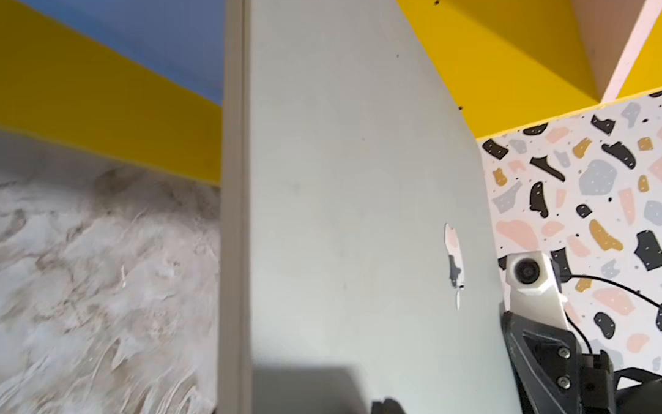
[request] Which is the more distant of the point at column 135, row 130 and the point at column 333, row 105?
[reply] The point at column 135, row 130
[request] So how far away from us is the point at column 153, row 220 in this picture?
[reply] 14.8 inches
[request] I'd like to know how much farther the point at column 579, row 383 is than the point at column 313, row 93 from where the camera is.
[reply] 8.4 inches
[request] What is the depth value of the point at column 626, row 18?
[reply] 11.0 inches
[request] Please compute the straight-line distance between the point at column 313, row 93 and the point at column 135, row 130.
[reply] 12.6 inches
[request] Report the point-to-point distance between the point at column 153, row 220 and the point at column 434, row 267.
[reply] 11.6 inches
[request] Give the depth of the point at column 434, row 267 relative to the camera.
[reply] 6.4 inches
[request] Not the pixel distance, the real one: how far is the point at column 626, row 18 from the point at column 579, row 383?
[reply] 9.5 inches
